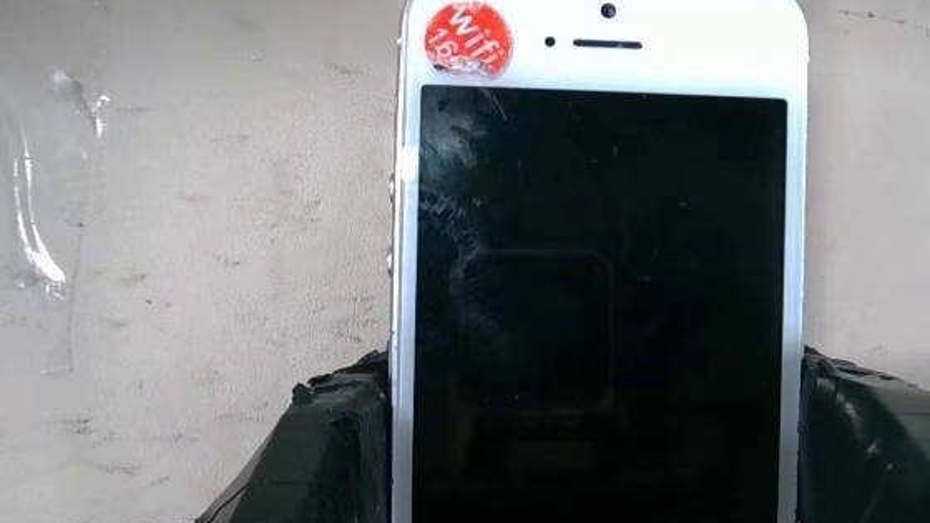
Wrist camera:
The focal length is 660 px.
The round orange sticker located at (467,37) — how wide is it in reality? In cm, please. 1.2 centimeters
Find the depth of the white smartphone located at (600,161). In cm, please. 8.9 centimeters
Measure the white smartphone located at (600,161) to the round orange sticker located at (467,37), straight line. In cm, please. 2.5 centimeters
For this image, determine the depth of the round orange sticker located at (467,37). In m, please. 0.089 meters
